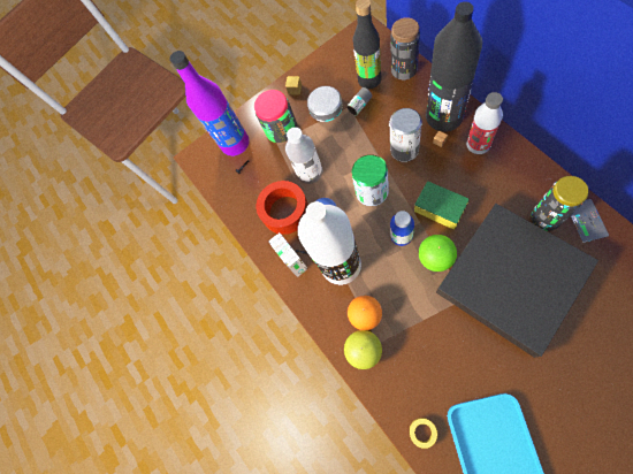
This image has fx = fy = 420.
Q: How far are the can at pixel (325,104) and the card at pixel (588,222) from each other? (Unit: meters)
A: 0.640 m
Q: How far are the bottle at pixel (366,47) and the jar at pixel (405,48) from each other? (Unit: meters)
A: 0.093 m
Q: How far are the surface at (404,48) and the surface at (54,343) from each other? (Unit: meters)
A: 1.981 m
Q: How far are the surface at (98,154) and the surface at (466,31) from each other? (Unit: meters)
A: 2.141 m
